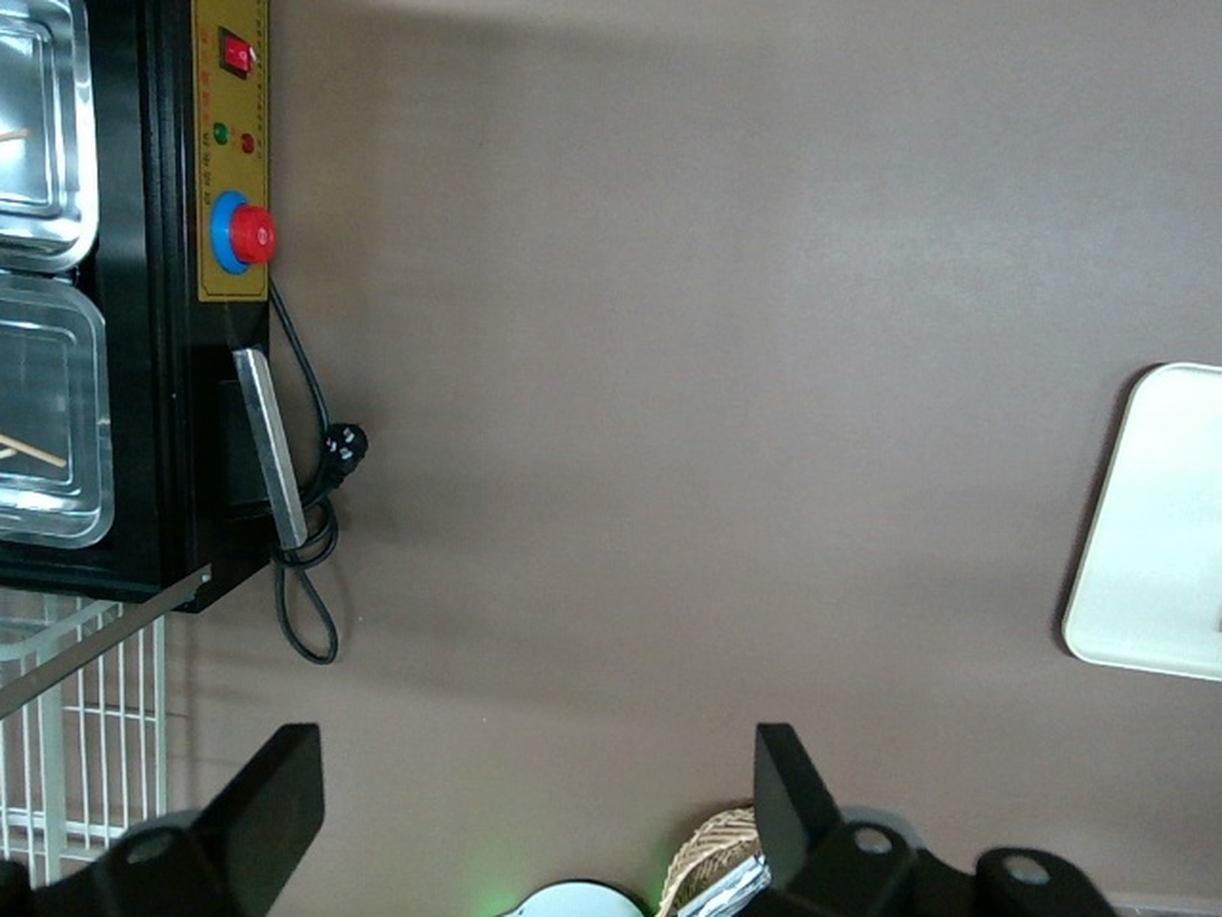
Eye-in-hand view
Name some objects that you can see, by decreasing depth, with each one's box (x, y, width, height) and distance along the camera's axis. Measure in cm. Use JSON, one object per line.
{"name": "white wire basket", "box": [0, 590, 168, 296], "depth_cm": 69.3}
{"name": "wicker basket", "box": [657, 806, 103, 111], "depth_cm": 63.6}
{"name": "white tray", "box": [1064, 363, 158, 317], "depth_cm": 59.0}
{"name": "clear plastic tray", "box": [0, 275, 113, 273], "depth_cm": 48.6}
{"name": "black electric machine", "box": [0, 0, 275, 609], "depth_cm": 44.6}

